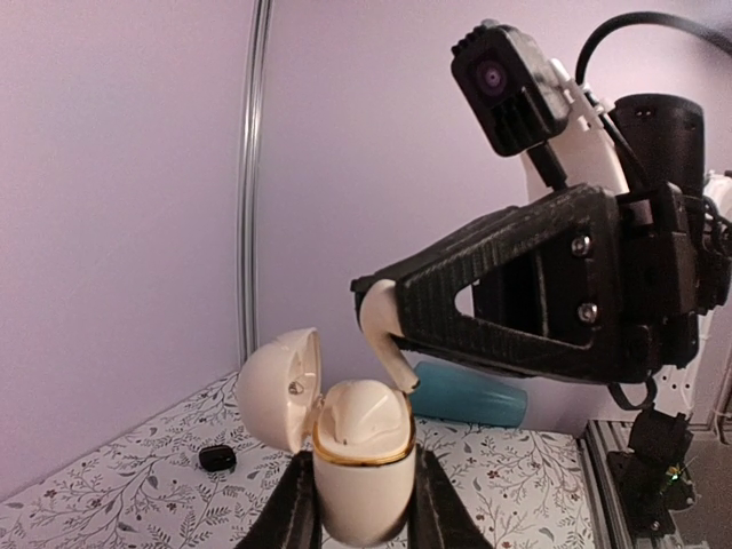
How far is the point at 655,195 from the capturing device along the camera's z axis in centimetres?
10.5

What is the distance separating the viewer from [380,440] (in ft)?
0.240

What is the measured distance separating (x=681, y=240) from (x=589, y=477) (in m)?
0.549

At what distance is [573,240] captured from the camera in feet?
0.362

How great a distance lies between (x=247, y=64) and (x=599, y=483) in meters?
1.009

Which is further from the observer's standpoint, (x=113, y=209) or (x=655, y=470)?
(x=113, y=209)

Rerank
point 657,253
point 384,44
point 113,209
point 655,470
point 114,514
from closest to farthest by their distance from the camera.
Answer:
point 657,253, point 114,514, point 655,470, point 113,209, point 384,44

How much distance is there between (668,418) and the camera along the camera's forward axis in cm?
36.0

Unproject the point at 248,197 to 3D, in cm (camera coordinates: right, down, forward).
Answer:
(-23.9, -15.2, 78.7)

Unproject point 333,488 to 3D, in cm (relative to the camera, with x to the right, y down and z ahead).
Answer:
(-0.6, 4.4, 7.0)

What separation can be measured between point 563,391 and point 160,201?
0.793 m

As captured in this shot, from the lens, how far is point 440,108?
64.5cm

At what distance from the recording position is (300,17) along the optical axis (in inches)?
27.79

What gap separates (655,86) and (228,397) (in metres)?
0.983

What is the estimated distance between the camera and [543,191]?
15.5cm

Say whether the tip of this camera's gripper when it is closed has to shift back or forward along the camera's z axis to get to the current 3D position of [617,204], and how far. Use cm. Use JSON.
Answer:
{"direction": "forward", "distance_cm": 2.1}

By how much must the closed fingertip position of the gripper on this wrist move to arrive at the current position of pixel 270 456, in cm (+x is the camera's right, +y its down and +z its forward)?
(-13.9, 23.0, 43.7)

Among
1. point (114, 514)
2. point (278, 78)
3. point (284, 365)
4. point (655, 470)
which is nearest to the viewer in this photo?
point (284, 365)

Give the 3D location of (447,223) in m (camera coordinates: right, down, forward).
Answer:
(0.150, -0.081, 0.673)

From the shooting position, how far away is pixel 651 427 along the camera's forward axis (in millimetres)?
376

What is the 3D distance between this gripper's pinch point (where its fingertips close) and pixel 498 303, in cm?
7.5

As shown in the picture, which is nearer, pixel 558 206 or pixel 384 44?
pixel 558 206

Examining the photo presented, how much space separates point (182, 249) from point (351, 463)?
0.666 metres

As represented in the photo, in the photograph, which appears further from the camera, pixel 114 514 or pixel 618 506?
pixel 618 506

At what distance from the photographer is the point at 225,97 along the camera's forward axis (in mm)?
696

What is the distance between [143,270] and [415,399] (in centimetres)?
51.3

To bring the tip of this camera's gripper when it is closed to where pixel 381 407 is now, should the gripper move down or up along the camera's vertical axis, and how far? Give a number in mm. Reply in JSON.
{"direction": "up", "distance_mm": 23}
